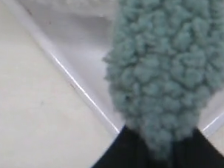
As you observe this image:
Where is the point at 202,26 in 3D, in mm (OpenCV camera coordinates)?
(22, -14, 88)

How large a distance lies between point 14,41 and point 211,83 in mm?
174

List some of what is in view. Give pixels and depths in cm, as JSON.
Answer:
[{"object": "green scarf", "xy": [174, 20], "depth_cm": 8.9}]

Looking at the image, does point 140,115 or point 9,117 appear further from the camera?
point 9,117

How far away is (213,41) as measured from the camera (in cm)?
9.0

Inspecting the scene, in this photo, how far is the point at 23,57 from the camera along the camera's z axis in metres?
0.235

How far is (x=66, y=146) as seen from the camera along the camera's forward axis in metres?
0.218

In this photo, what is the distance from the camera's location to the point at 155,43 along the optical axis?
90mm

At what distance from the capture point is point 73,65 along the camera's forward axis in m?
0.224

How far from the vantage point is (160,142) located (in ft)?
0.309

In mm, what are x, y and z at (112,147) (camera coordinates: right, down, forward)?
(0, 15, 91)

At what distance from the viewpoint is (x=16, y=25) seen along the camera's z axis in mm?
241

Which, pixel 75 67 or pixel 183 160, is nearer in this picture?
pixel 183 160

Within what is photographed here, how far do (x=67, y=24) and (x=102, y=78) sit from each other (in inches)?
1.67

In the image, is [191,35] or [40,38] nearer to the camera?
[191,35]

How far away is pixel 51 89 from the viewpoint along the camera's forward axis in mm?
227

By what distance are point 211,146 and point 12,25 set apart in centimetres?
18.4
